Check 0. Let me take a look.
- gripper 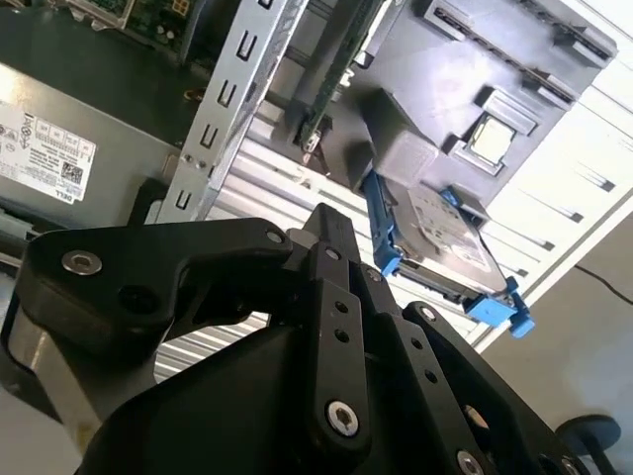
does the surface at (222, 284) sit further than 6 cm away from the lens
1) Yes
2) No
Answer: 1) Yes
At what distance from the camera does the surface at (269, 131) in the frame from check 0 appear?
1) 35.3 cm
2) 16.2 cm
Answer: 1) 35.3 cm
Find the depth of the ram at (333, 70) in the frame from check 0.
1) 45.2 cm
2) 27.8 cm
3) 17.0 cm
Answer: 2) 27.8 cm
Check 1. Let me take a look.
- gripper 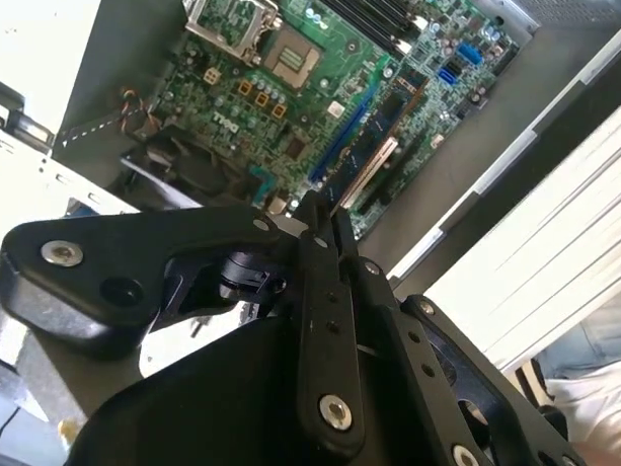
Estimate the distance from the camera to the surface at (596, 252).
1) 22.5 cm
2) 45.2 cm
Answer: 2) 45.2 cm
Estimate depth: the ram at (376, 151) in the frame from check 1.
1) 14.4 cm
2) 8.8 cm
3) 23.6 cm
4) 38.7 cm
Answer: 1) 14.4 cm
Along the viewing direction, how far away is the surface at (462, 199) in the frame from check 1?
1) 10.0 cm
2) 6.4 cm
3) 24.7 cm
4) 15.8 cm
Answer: 3) 24.7 cm
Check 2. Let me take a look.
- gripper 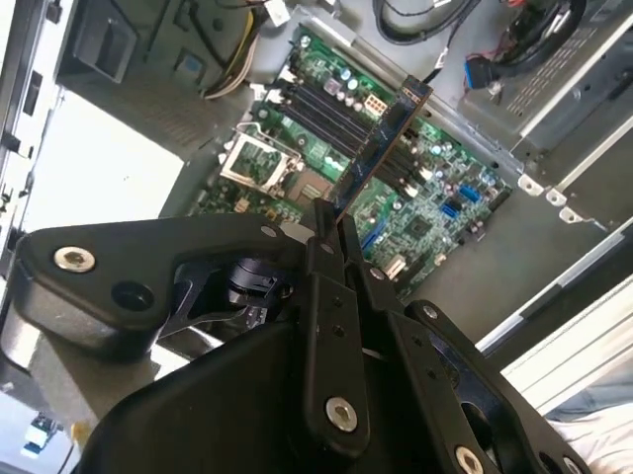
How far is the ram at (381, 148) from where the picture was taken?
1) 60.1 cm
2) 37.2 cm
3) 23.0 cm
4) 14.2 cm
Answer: 4) 14.2 cm
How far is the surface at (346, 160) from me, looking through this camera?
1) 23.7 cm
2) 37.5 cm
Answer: 2) 37.5 cm
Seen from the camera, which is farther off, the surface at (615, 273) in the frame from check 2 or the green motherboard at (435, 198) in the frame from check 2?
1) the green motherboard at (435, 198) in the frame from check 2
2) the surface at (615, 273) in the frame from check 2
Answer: 1) the green motherboard at (435, 198) in the frame from check 2
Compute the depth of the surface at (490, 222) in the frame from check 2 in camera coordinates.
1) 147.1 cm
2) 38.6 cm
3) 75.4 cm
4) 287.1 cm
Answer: 2) 38.6 cm
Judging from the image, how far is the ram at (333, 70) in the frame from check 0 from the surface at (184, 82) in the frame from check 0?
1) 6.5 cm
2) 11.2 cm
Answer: 2) 11.2 cm
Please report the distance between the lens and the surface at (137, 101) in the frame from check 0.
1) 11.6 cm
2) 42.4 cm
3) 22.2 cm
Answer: 3) 22.2 cm
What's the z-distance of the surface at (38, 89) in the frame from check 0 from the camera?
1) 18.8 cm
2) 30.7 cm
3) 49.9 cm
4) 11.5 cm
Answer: 1) 18.8 cm
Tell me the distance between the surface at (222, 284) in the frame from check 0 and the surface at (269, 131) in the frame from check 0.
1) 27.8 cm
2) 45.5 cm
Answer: 1) 27.8 cm
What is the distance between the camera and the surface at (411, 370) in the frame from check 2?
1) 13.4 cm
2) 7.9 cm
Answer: 2) 7.9 cm
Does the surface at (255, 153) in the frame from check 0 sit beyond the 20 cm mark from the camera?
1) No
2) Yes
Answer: 2) Yes
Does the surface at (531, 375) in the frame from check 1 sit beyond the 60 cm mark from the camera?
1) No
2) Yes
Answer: 2) Yes
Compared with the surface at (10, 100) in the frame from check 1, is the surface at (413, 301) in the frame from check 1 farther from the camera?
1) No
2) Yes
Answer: 1) No
